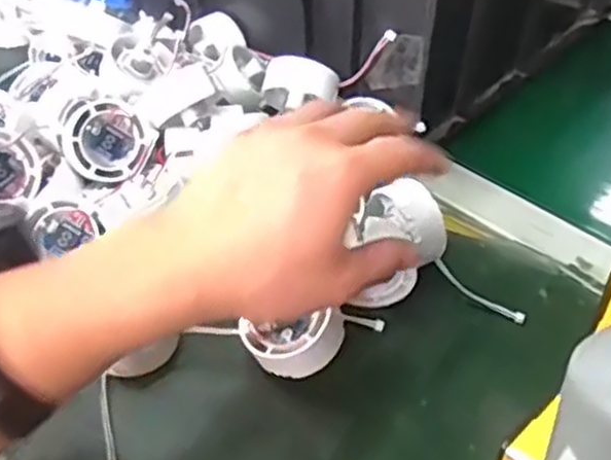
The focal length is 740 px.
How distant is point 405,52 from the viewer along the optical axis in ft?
1.68

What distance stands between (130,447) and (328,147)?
7.40 inches

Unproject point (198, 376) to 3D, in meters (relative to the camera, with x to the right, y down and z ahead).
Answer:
(-0.061, 0.083, 0.423)

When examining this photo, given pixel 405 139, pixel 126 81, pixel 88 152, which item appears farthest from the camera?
pixel 126 81

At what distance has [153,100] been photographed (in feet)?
1.65

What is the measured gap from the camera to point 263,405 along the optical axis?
1.347ft

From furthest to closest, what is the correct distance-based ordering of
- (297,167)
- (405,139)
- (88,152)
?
(88,152), (405,139), (297,167)

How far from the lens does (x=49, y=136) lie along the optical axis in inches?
19.30

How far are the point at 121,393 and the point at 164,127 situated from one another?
17.9 cm

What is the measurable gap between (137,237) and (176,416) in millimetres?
134

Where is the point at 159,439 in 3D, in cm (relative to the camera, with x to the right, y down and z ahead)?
(-7.6, 11.0, 39.2)

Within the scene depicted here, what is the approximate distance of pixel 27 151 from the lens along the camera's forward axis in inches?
18.66

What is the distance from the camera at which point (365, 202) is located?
18.75 inches

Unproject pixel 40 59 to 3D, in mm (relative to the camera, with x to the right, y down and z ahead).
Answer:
(-216, -139, 595)

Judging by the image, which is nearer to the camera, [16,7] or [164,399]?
[164,399]

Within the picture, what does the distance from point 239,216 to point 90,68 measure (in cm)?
30.9

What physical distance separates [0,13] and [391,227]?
46.8 centimetres

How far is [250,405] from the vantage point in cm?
41.0

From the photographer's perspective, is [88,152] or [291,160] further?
[88,152]

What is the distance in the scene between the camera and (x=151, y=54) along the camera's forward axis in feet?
1.81

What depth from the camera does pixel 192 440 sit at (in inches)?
15.47

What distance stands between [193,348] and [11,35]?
42.0cm

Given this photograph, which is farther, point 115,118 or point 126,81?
point 126,81
